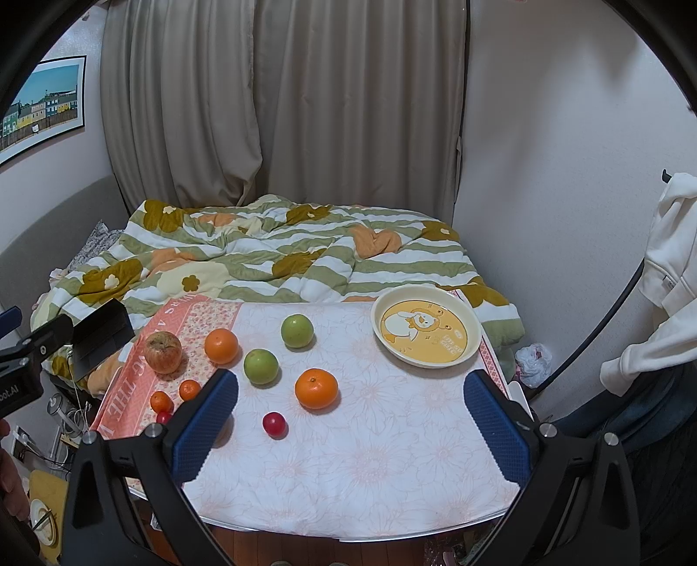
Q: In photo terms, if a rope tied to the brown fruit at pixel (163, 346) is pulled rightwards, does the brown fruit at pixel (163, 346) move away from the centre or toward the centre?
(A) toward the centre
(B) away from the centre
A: (A)
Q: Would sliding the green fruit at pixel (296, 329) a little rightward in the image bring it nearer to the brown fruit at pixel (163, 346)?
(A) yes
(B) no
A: (B)
